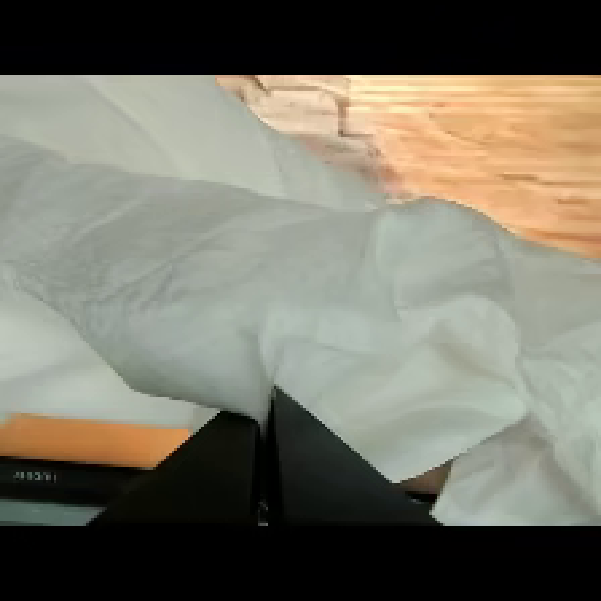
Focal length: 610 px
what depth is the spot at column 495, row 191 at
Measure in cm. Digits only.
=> 34.3
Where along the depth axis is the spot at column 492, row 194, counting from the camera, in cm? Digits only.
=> 34.4
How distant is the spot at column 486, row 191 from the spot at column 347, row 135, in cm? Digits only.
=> 8.4
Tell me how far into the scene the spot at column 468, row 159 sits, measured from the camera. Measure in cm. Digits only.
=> 34.2
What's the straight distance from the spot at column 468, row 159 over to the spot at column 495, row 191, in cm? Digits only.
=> 2.3
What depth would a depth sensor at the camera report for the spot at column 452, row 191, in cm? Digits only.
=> 34.5
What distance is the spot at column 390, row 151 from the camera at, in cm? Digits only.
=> 34.4
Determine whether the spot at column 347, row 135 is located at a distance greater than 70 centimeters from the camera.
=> No
